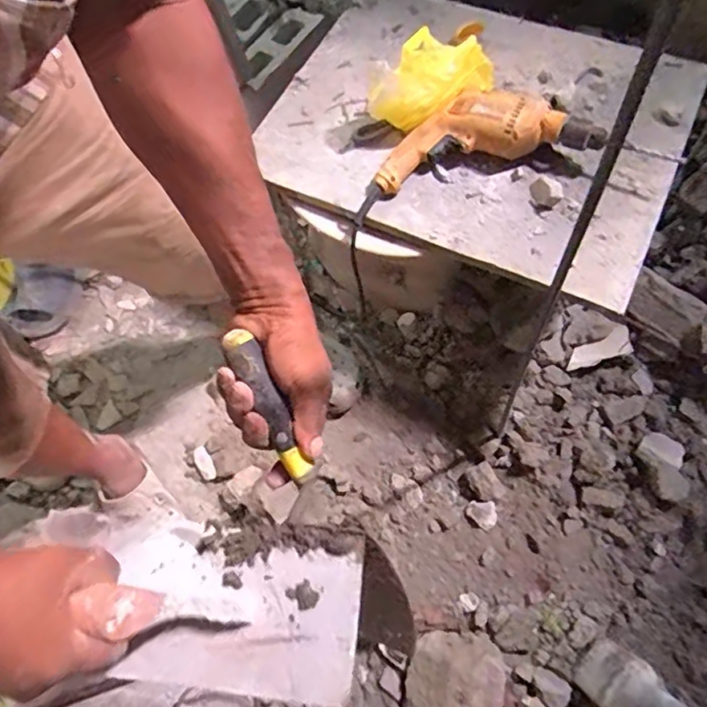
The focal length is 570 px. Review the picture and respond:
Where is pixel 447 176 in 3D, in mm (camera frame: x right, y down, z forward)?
(139, -259, 821)

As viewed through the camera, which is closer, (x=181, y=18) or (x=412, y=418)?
(x=181, y=18)

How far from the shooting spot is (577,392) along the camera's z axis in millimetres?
1012

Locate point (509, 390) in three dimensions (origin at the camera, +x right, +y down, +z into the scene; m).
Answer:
(0.278, 0.064, 0.999)

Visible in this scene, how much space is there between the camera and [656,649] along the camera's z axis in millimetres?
900

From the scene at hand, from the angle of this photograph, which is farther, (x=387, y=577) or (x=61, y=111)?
(x=61, y=111)

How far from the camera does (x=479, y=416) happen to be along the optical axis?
3.338 ft

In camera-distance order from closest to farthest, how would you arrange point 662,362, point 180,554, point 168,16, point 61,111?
point 168,16 → point 180,554 → point 61,111 → point 662,362

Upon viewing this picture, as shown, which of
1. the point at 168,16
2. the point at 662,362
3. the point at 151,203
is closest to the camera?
the point at 168,16

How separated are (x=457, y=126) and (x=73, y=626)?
0.722 m

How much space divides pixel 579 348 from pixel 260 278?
0.729m

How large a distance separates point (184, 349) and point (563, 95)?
82.9 centimetres

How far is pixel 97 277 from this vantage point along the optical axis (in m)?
1.236

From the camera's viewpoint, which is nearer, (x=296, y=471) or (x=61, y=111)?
(x=296, y=471)

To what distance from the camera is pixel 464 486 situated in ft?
3.258

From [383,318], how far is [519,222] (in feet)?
1.297

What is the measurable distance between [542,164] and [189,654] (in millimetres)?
711

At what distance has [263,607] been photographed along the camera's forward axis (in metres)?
0.424

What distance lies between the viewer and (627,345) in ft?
3.300

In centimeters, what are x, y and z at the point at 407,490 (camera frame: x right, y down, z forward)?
(9.7, 24.0, 101.6)

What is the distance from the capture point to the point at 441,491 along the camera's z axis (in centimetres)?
100.2

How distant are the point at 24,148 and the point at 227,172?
24.9 cm

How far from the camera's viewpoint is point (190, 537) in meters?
0.445
